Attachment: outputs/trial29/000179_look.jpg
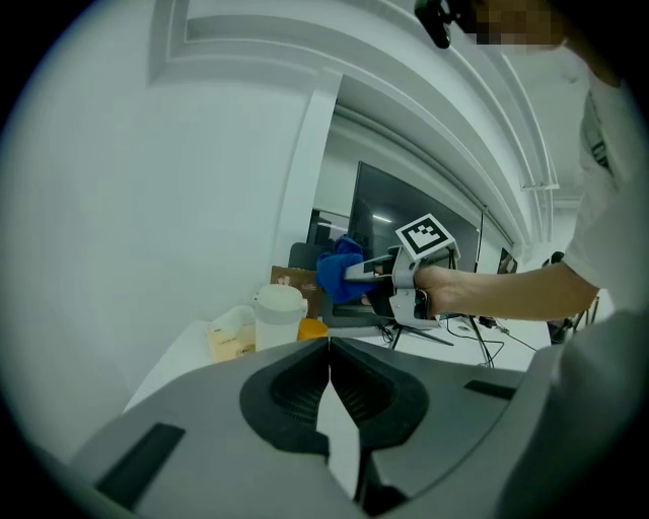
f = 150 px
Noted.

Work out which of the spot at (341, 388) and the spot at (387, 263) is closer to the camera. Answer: the spot at (341, 388)
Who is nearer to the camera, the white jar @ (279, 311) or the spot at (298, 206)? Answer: the white jar @ (279, 311)
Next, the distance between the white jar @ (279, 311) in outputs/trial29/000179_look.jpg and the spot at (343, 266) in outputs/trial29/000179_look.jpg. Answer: 144 millimeters
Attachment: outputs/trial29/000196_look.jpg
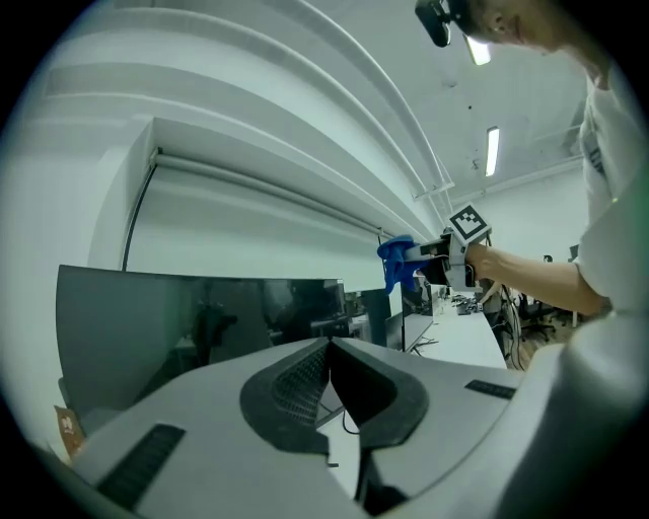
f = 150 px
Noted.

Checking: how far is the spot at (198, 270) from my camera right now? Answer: 499 millimeters
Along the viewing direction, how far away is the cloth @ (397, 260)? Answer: 318 millimeters
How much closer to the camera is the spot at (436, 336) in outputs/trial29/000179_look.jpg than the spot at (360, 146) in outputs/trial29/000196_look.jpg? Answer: 523 millimeters
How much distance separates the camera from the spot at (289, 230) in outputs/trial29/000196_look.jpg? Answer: 843 millimeters
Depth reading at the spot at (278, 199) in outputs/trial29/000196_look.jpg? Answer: 831 millimeters
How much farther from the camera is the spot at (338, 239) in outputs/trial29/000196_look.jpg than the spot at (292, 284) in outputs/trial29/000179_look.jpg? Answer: 746 millimeters
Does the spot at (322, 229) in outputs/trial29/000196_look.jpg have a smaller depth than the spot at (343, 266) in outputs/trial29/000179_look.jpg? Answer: no
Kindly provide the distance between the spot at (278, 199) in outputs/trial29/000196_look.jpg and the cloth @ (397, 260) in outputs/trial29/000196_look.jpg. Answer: 762 millimeters
